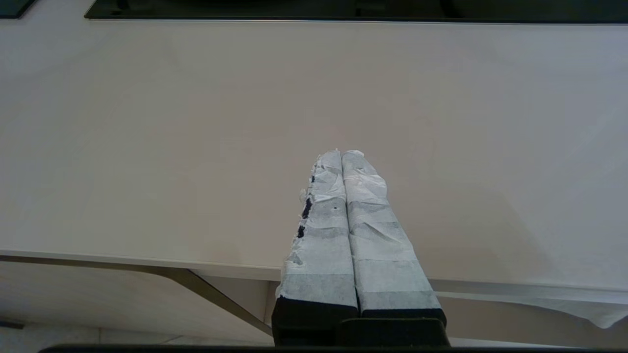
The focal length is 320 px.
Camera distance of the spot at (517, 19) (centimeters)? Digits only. 36.2
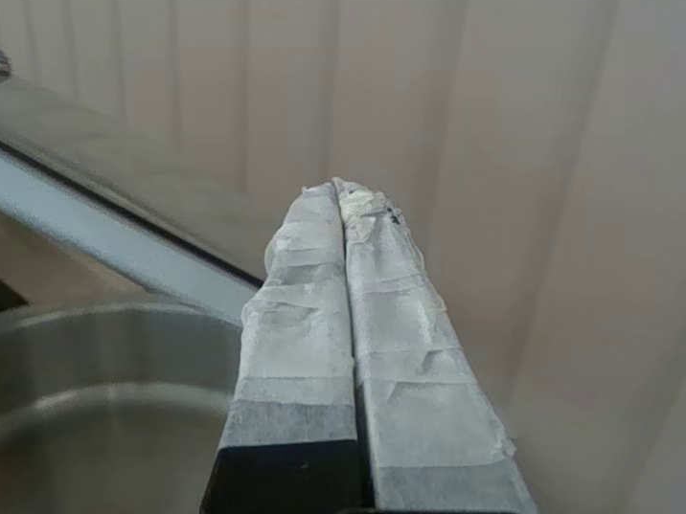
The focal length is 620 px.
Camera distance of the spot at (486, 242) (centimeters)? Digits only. 34.8
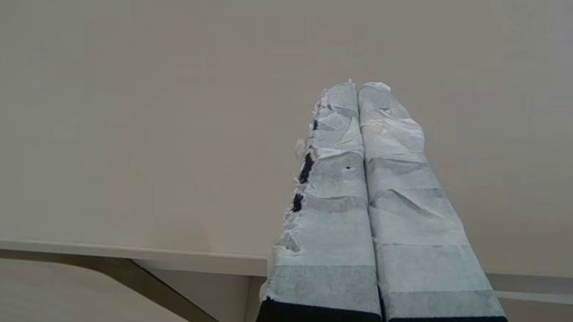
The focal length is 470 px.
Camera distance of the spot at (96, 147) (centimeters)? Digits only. 24.8
